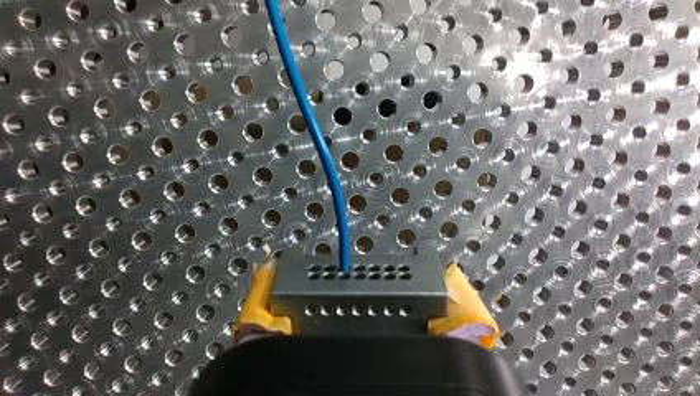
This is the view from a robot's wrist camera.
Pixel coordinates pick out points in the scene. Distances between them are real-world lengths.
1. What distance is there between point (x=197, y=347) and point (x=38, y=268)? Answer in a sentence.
The distance of point (x=197, y=347) from point (x=38, y=268) is about 0.081 m.
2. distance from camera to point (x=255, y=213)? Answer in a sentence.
The scene depth at point (x=255, y=213) is 0.228 m.
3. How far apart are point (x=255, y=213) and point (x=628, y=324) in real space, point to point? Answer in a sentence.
The 3D distance between point (x=255, y=213) and point (x=628, y=324) comes to 0.190 m.
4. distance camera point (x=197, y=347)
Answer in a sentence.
Measured from the camera, point (x=197, y=347) is 0.242 m away.
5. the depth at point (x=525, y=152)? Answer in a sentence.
The z-distance from the camera to point (x=525, y=152) is 0.225 m.
